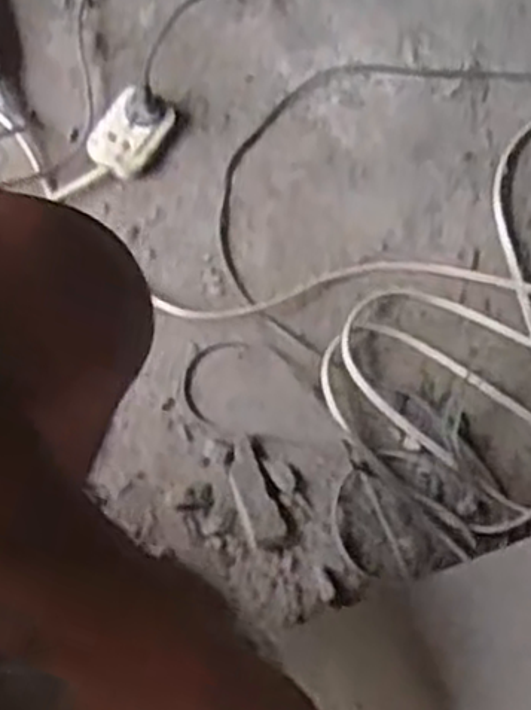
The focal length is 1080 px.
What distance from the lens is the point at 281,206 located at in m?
1.017

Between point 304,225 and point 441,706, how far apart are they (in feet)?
1.997

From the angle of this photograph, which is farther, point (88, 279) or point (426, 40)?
point (426, 40)

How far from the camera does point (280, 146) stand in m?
1.043

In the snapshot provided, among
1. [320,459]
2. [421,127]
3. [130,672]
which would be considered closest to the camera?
[130,672]

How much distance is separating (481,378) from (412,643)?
0.537m

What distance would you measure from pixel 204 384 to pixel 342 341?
12.9 centimetres

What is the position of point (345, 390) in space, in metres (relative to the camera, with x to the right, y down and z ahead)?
(0.070, 0.032, 0.967)

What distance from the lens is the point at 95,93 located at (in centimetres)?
104.7

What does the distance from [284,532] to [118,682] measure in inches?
22.40

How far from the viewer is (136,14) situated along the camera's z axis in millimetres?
1088

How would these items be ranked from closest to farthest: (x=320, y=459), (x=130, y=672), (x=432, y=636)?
1. (x=130, y=672)
2. (x=432, y=636)
3. (x=320, y=459)

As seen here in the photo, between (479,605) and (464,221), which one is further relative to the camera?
(464,221)

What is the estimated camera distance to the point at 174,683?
0.365 meters

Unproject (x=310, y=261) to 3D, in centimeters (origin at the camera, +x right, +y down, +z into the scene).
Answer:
(4.0, -8.5, 100.5)

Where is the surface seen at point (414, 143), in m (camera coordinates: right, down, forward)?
(0.138, -0.197, 1.044)

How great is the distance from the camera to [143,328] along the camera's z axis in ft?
1.558

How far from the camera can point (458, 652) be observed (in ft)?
1.368

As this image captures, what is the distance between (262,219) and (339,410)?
19.3 centimetres

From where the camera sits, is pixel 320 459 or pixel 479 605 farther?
pixel 320 459

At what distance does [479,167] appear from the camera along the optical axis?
105.9 cm

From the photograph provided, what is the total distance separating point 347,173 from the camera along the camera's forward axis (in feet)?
3.402
